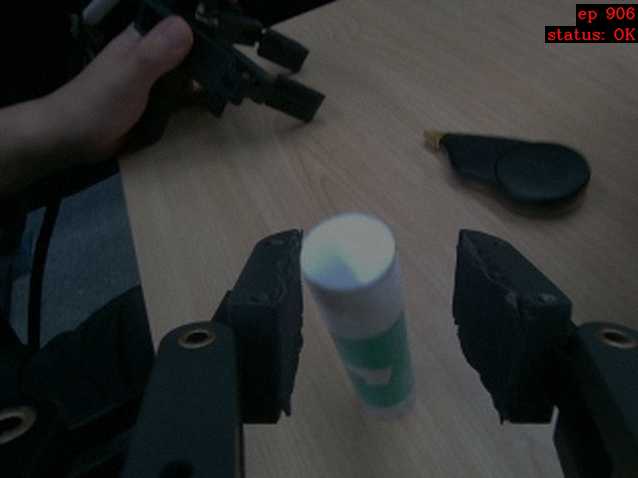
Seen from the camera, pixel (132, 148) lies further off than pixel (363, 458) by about eight inches.
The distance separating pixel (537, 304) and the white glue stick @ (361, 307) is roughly two inches.
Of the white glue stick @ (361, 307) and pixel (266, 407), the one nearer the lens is pixel (266, 407).
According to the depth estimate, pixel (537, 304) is three inches from the camera.
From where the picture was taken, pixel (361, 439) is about seven inches away.
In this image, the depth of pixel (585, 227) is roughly eight inches.
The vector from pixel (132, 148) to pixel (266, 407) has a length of thirteen inches.
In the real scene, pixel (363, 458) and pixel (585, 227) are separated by six inches, point to point.
